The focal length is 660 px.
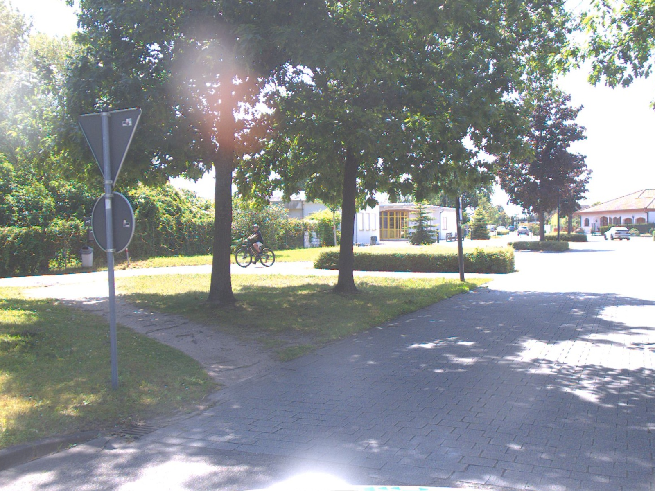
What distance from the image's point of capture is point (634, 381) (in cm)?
681

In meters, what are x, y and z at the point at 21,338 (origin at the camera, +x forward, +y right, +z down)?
(9.40, -4.30, 1.24)

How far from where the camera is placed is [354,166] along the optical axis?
51.7 ft

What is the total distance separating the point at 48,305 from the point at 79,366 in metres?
6.77

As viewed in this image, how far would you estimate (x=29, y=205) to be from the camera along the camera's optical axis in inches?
1079

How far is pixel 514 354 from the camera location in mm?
8215

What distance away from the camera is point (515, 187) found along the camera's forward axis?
1643 inches

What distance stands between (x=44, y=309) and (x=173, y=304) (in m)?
2.44

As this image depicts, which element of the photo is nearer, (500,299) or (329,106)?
(329,106)

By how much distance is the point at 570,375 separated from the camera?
705 centimetres

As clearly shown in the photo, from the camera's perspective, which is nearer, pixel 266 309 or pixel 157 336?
pixel 157 336

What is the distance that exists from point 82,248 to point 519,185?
27.2 m

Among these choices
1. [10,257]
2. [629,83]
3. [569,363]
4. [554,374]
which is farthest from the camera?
[10,257]

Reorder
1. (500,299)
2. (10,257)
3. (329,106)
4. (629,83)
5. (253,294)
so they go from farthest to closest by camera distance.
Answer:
1. (10,257)
2. (253,294)
3. (500,299)
4. (329,106)
5. (629,83)

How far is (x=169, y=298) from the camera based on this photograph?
14.6m

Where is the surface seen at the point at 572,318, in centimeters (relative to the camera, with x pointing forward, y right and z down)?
(1125, 420, 119)

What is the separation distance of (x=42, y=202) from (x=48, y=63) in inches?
699

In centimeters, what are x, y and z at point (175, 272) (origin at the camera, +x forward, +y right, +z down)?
(2169, -497, 83)

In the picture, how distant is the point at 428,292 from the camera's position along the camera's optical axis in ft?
51.9

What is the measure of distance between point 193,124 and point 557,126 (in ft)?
110

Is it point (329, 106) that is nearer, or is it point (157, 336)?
point (157, 336)

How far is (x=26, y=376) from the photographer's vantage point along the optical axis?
7273 mm

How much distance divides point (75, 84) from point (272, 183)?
797 centimetres
